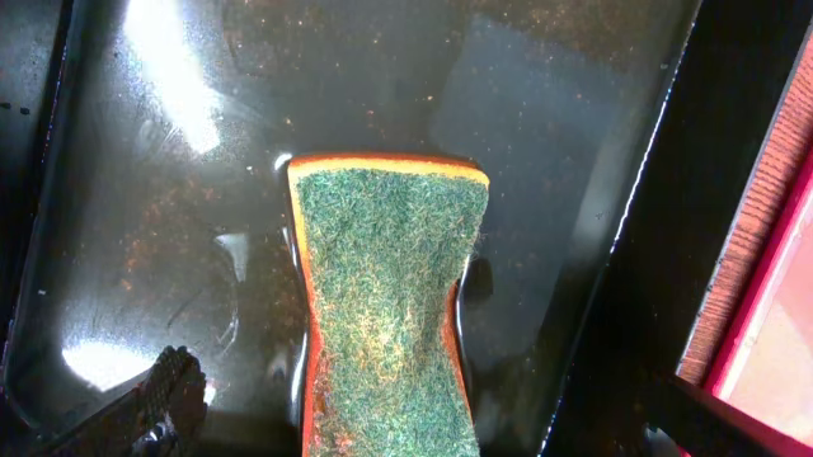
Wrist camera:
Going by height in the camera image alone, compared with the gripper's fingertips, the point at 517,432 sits lower.
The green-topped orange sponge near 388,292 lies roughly 1.1 in from the fingertips.
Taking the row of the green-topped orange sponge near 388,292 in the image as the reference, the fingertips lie below it.
